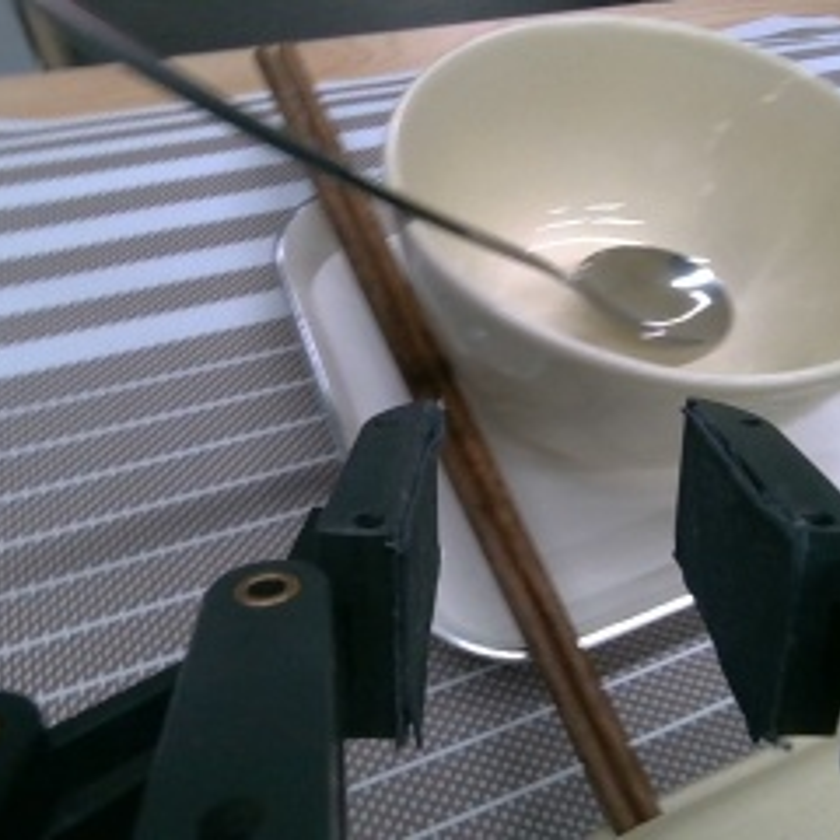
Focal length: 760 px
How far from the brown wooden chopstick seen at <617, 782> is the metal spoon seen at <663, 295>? 129 millimeters
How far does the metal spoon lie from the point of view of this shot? 212 millimeters
